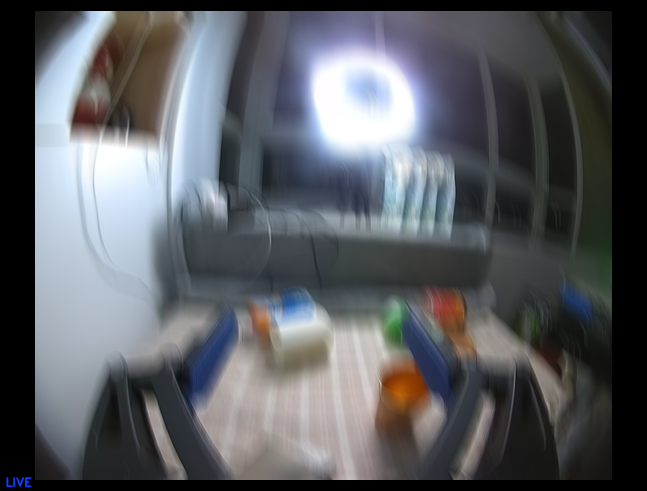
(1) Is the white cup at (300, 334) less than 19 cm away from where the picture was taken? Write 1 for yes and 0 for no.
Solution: 0
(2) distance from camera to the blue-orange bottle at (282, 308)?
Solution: 40.4 cm
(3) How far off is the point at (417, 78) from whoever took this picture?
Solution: 101.9 cm
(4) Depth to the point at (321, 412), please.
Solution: 24.9 cm
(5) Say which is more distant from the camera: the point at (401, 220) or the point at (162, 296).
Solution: The point at (401, 220)
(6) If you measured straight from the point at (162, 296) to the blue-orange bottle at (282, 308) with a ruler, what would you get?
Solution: 33.7 cm
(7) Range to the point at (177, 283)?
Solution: 51.6 cm
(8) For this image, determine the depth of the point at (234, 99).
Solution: 90.5 cm
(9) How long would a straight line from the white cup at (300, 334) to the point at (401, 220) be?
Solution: 51.4 cm
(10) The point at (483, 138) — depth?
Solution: 112.1 cm
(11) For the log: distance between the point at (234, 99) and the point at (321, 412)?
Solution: 129.2 cm
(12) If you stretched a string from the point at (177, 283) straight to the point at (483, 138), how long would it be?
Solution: 190.1 cm
